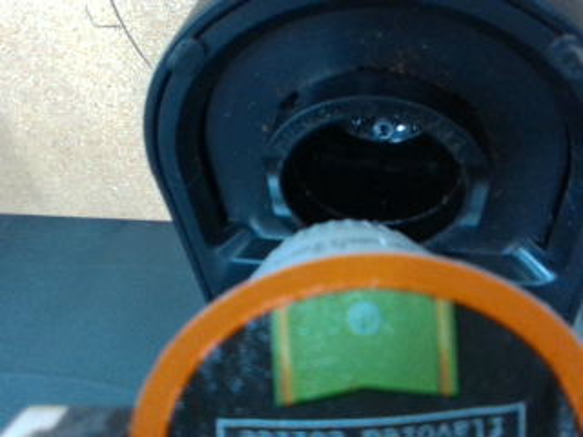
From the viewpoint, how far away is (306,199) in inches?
6.45

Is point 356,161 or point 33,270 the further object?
point 33,270

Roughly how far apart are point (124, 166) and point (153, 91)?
455mm

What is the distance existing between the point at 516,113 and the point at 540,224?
0.038 metres

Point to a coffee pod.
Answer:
(365, 355)

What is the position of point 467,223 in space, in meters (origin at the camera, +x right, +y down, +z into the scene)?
(0.044, 0.001, 0.147)

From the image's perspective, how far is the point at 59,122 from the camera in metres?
0.534

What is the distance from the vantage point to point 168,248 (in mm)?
587

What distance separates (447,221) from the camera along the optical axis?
15.1 centimetres

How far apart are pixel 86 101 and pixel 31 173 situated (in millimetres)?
143

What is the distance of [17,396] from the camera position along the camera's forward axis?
0.481 m

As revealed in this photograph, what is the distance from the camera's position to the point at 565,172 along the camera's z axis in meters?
0.137

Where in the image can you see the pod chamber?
(376, 173)

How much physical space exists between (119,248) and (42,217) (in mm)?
121

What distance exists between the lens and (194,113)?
13.9 centimetres

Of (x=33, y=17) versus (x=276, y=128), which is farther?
(x=33, y=17)

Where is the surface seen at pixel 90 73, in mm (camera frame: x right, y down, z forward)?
(-182, -124, 484)

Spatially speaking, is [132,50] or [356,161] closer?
[356,161]

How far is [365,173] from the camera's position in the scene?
7.23 inches
